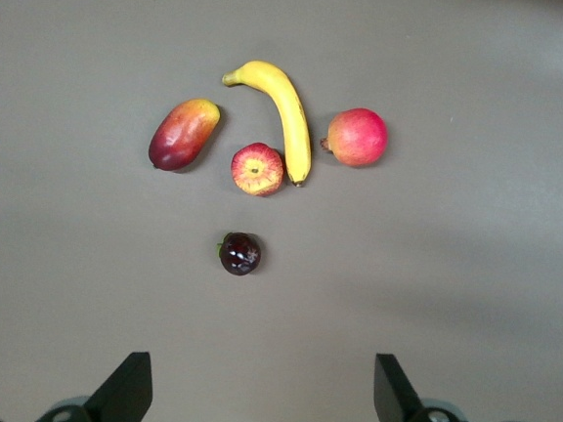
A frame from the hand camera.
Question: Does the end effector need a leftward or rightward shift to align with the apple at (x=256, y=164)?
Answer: Left.

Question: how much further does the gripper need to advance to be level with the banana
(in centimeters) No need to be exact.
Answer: Approximately 38 cm.

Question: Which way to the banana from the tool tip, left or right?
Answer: Left.

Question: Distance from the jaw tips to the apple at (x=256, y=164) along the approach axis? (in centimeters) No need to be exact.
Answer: Approximately 35 cm.

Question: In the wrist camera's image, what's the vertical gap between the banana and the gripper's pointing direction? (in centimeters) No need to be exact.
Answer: Up 24 cm.

